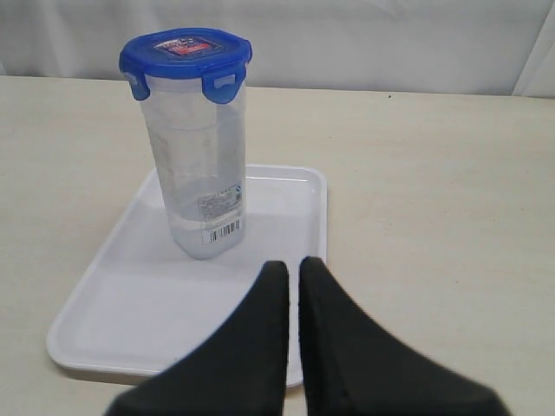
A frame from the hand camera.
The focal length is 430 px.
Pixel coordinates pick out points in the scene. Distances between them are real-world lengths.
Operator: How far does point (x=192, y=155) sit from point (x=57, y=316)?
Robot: 16.0cm
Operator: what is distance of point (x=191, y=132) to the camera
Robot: 30.6cm
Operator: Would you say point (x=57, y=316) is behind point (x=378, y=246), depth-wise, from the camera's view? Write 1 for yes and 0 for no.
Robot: 0
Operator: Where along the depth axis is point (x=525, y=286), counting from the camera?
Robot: 38.0cm
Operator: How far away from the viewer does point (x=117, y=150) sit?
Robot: 54.7cm
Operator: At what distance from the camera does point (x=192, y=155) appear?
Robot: 32.0cm
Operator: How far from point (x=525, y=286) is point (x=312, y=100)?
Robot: 41.7cm
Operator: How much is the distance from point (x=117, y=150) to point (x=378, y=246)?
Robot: 34.6cm
